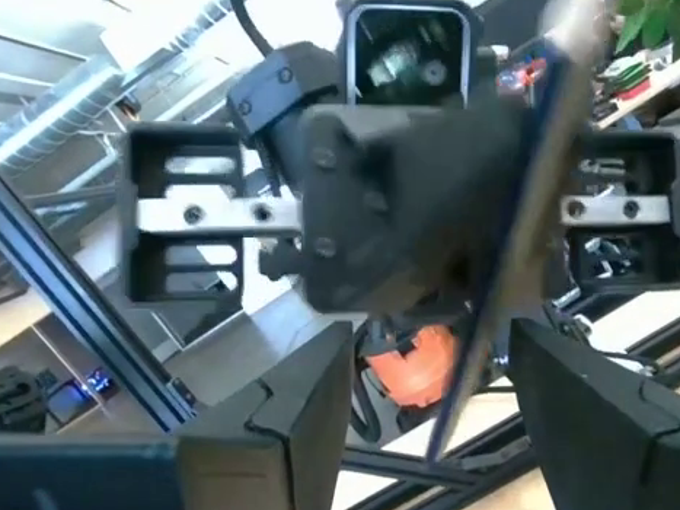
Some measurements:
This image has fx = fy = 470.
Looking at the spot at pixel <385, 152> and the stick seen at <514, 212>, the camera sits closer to the stick seen at <514, 212>.
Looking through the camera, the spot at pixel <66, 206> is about 180.3 in away.
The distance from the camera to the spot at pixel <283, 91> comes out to 9.0 in.
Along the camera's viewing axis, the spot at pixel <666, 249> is 6.1 in out.
